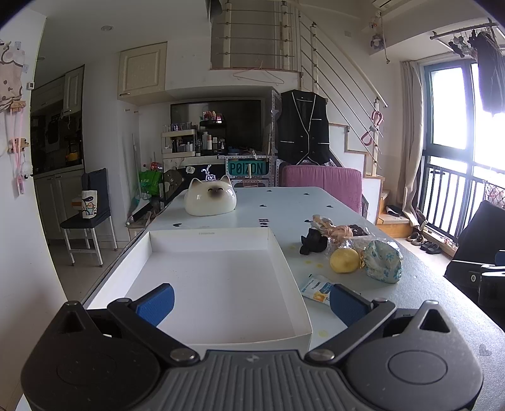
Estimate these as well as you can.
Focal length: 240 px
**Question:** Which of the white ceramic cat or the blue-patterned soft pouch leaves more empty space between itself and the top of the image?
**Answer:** The blue-patterned soft pouch.

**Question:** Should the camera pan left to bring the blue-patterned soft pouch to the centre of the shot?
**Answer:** No.

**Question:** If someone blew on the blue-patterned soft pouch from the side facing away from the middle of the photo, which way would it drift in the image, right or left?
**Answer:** Left.

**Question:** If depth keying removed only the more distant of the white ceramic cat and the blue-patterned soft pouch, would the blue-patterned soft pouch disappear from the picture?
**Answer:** No.

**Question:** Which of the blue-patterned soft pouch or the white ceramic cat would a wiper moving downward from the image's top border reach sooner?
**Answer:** The white ceramic cat.

